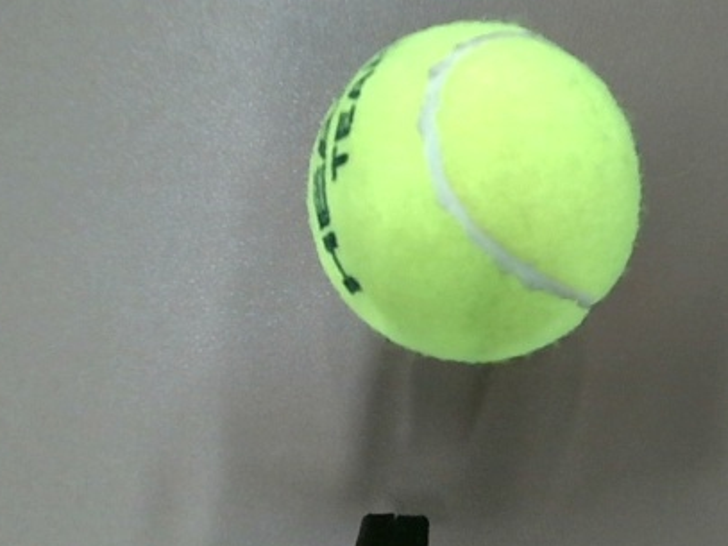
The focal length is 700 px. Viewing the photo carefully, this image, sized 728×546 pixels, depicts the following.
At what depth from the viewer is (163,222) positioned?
172 millimetres

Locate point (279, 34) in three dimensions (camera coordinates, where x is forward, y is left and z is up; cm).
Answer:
(16.7, 1.9, 5.6)

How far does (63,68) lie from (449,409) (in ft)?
0.402

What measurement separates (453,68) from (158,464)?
121 mm

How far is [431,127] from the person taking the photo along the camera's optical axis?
0.115m

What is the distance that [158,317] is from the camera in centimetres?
17.4

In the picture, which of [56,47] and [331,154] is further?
[56,47]

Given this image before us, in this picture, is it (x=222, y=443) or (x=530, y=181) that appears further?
(x=222, y=443)

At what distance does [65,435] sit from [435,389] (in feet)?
0.303

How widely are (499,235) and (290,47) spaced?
8.0 centimetres

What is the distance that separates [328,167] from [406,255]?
23 millimetres

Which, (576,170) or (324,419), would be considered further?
(324,419)

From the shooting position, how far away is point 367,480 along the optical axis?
17.6cm

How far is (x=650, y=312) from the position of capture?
168mm

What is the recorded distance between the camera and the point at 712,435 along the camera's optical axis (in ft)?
0.559

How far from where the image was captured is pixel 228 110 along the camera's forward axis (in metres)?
0.169

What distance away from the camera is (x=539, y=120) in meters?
0.117

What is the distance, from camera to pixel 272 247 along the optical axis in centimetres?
17.1

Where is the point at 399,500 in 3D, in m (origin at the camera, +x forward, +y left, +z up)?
(0.176, -0.009, -0.058)

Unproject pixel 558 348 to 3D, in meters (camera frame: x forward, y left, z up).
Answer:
(0.171, -0.049, -0.019)

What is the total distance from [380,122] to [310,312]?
0.065 m
